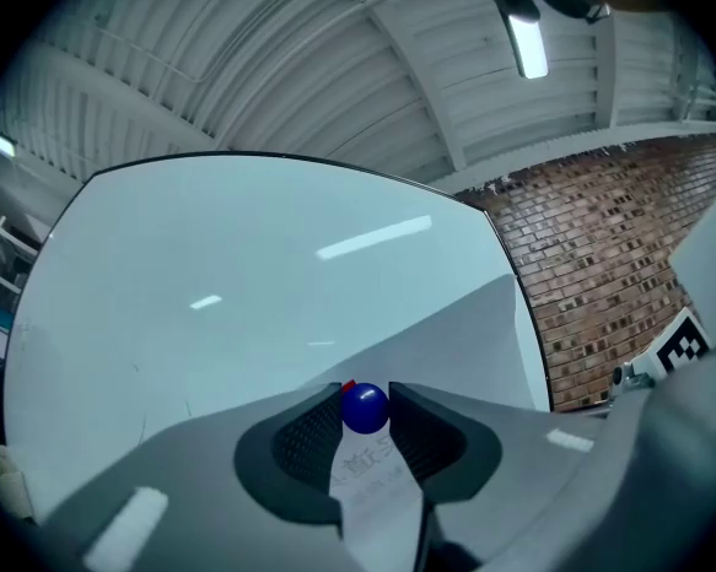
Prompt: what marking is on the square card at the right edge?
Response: It has a black and white blocky pattern, like a fiducial marker.

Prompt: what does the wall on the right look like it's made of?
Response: It looks like brick, in mixed brown and tan tones.

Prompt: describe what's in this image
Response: A wrist-camera view of a gripper with dark fingers holding a shiny blue ball in front of a large white glossy panel, with a brick wall at right and a white ribbed ceiling above.

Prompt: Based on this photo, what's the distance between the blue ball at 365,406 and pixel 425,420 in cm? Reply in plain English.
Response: About 4.2 centimetres, straight-line.

